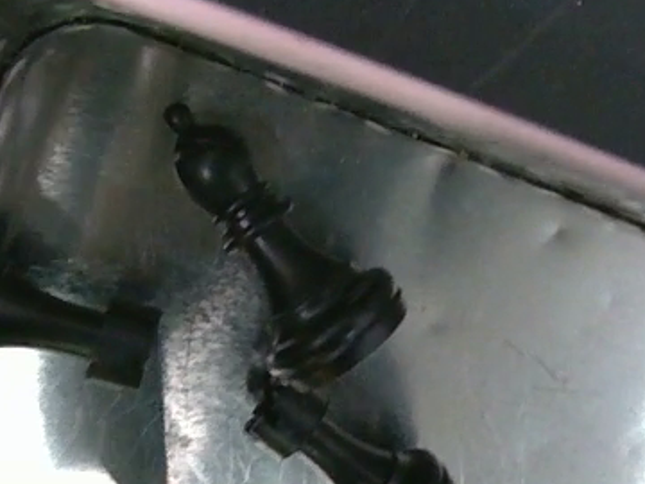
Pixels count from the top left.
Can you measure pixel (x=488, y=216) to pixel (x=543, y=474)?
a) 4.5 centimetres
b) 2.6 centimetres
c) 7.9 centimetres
a
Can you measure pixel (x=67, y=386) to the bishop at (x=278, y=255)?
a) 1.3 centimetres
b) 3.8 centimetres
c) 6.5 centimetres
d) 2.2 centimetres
b
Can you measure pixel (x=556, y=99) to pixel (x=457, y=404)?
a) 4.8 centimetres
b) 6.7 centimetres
a
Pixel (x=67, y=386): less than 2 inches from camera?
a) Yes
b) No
b
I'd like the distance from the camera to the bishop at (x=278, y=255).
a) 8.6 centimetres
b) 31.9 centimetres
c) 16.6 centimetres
a
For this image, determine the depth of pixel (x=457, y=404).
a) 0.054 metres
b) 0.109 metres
b
